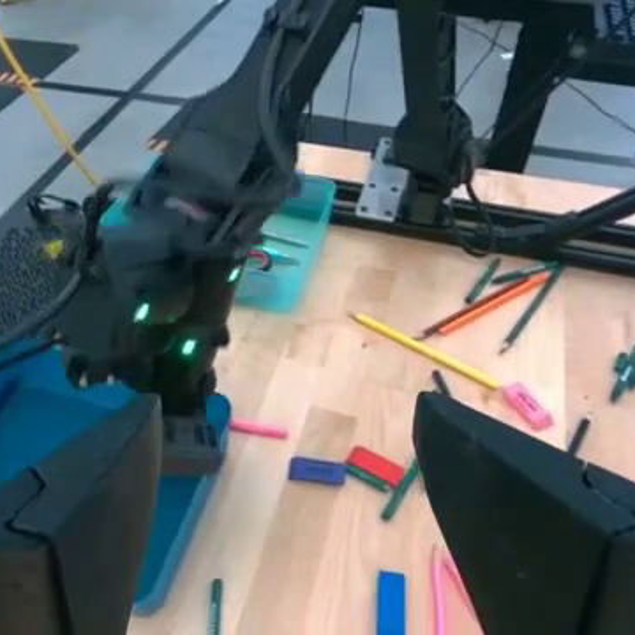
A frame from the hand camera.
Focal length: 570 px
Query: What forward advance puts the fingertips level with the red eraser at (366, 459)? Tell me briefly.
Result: 0.35 m more.
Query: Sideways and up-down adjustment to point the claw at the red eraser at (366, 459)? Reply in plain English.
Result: Needs 0.10 m to the right and 0.24 m down to point at the red eraser at (366, 459).
